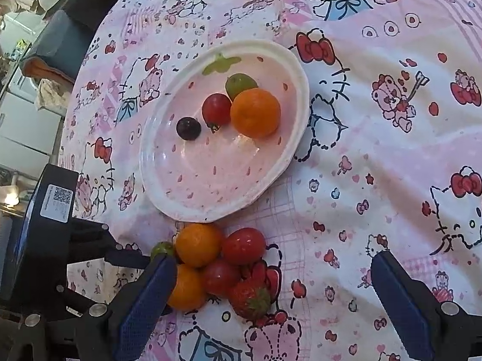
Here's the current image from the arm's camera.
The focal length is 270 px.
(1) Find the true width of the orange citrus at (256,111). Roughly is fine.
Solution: Approximately 4 cm
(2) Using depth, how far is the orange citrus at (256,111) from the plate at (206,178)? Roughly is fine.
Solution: Approximately 9 cm
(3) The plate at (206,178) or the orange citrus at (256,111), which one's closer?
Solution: The orange citrus
